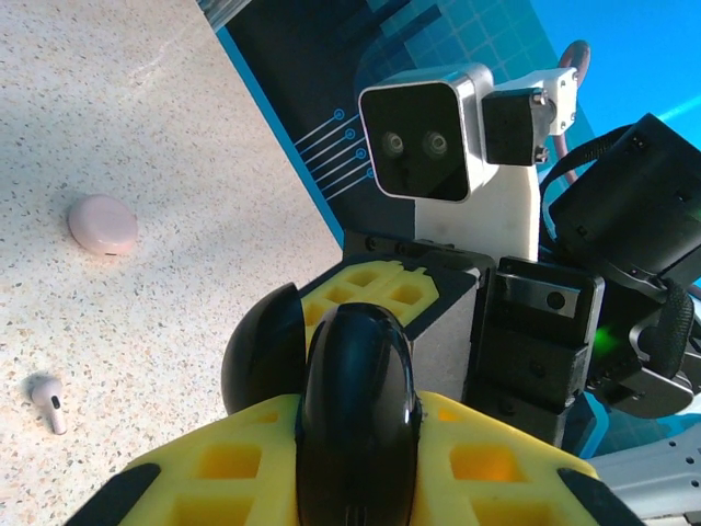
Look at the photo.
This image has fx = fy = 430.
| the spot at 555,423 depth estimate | 13.6 cm. |
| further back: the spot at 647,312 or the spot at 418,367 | The spot at 647,312. |
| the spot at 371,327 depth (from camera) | 7.9 cm. |
